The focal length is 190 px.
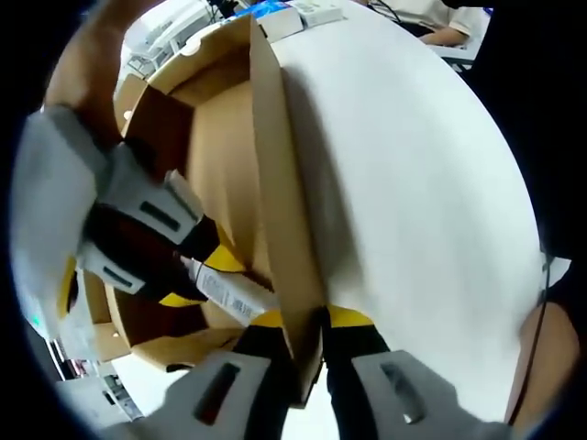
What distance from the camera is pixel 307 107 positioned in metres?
0.17

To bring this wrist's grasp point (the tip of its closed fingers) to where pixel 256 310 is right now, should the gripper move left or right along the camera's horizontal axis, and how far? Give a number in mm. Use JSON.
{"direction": "left", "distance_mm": 33}

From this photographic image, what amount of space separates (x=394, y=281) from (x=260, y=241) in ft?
0.37

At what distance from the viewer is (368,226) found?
0.14 meters

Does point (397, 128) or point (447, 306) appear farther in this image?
point (397, 128)

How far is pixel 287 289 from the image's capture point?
80mm

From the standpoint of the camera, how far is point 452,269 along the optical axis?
12.0 centimetres

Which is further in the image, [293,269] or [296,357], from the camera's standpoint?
[293,269]

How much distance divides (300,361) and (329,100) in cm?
20.6

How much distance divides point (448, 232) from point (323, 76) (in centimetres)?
19.9

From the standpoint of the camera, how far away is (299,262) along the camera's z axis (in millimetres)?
104

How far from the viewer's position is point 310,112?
6.51 inches

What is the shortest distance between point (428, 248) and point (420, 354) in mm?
94

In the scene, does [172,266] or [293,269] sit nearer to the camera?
[293,269]

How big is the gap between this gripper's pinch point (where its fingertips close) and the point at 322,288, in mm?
20

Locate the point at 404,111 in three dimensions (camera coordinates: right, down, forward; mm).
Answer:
(93, -105, 144)

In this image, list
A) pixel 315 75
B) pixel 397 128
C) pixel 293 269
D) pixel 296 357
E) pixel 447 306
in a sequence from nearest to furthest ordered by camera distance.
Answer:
pixel 296 357 < pixel 293 269 < pixel 447 306 < pixel 397 128 < pixel 315 75

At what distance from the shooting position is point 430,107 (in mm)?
137

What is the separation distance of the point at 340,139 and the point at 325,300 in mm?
133

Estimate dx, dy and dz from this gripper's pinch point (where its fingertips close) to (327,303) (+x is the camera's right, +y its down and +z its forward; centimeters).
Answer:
(2.0, 1.5, 2.0)

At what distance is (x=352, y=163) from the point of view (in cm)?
15.0

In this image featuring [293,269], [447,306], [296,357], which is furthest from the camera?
[447,306]

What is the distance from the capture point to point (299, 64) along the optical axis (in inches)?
7.04

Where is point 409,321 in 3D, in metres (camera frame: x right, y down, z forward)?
(0.083, 0.080, 0.124)

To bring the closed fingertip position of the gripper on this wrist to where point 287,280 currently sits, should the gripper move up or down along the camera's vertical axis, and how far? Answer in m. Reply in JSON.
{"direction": "up", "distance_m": 0.025}

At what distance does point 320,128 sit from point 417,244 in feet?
0.42

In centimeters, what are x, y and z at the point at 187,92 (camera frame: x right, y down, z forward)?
(-14.9, -16.3, 16.7)
